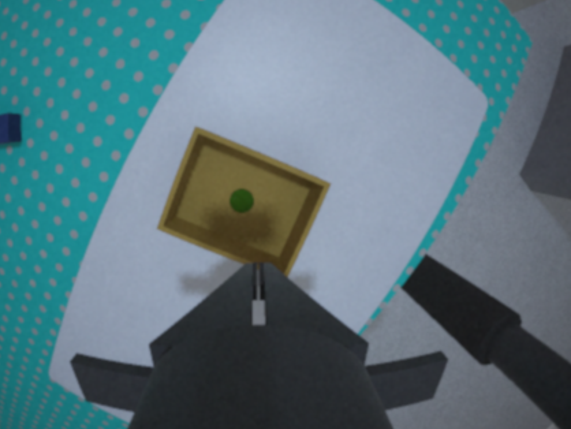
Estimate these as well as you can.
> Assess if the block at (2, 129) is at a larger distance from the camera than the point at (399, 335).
No
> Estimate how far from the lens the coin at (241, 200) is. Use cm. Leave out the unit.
25.6
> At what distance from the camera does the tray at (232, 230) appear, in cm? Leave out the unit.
26.3
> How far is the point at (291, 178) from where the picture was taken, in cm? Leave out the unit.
26.0
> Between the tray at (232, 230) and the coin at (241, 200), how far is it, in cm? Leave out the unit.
2.8
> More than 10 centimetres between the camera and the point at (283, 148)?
Yes
